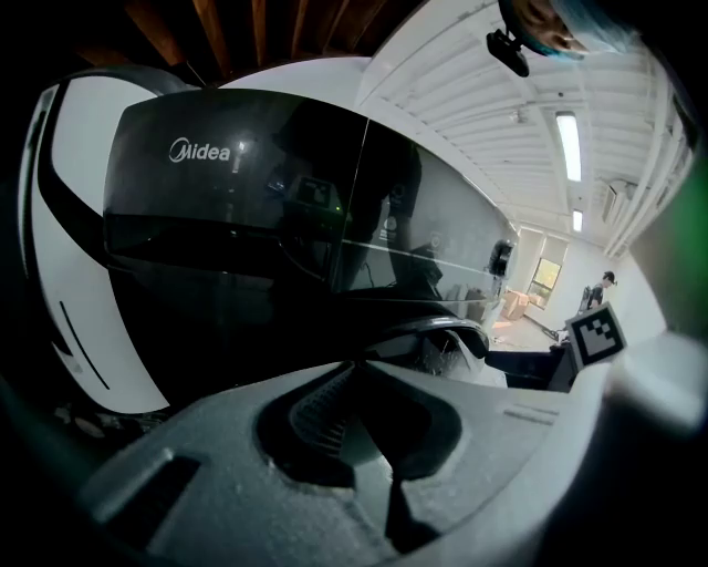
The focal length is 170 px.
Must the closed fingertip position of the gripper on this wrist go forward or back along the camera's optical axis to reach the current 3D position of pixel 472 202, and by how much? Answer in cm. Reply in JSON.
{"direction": "forward", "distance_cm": 3.7}

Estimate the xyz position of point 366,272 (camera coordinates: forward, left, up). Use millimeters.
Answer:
(128, -9, 5)

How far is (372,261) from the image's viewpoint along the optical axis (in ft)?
0.419

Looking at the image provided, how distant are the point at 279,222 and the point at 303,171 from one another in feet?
0.134

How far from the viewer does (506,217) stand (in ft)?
0.626

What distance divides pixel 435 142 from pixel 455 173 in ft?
11.823

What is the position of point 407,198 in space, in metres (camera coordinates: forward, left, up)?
(0.118, -0.041, 0.063)

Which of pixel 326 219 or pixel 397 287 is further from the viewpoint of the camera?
pixel 397 287

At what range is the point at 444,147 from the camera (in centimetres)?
245.3

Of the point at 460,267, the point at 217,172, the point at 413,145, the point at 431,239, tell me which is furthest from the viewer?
the point at 460,267

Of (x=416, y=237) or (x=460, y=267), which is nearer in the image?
(x=416, y=237)

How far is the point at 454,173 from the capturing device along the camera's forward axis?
0.127 meters

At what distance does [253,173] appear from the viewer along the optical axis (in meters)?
0.094

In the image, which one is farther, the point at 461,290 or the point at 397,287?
the point at 461,290

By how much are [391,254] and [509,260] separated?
8.74 inches

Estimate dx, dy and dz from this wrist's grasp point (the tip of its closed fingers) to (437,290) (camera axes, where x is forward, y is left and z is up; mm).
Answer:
(47, -75, 43)

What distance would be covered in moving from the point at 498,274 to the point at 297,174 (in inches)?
12.11

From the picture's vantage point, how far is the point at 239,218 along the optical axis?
0.311ft

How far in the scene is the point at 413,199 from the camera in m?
0.121

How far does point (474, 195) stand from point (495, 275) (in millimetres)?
151

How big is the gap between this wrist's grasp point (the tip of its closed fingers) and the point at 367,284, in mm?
54

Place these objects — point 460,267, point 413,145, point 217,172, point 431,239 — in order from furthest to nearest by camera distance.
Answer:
point 460,267
point 431,239
point 413,145
point 217,172

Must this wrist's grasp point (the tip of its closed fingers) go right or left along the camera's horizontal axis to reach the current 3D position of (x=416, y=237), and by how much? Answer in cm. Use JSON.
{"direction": "right", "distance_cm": 4.4}

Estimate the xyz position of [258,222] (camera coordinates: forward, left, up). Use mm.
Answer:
(98, 63, 38)

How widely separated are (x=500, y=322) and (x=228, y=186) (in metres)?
4.335

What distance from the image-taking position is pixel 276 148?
86 mm

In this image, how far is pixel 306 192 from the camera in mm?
103
